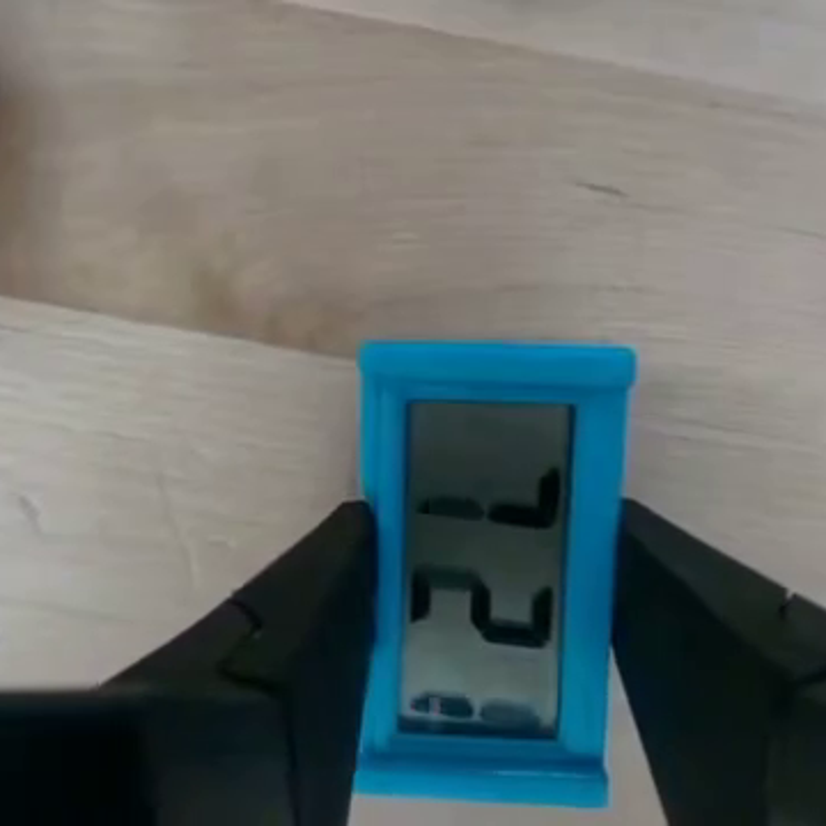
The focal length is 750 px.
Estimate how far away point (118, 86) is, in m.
0.10
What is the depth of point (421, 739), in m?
0.10
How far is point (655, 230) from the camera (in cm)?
10.6
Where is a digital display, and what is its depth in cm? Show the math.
Position in the image: (487, 501)
Opposite edges: (480, 732), (490, 404)
Size in pixels = √((490 − 480)² + (732 − 404)²) = 328 px
True size ≈ 4.7 cm
Depth = focal length × true size ÷ size in pixels = 750 × 4.7 ÷ 328 = 10.7 cm
